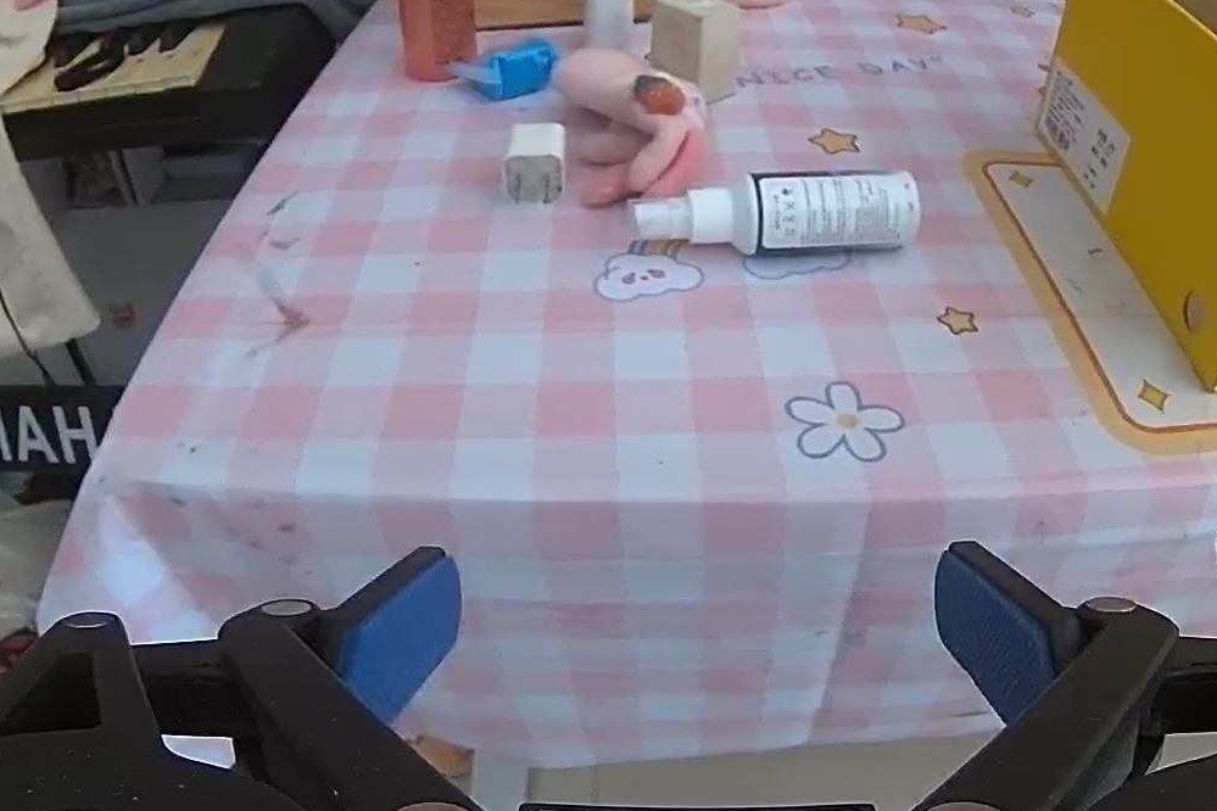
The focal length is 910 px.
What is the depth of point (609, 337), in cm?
33.3
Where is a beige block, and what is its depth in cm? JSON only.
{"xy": [694, 48], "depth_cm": 45.5}
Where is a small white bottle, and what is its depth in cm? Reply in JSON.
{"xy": [604, 3], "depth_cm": 48.8}
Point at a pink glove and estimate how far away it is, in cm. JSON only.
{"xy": [637, 111], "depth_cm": 39.3}
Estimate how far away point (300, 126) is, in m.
0.45
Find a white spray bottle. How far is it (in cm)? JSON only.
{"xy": [797, 213], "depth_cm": 35.6}
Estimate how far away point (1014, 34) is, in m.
0.60
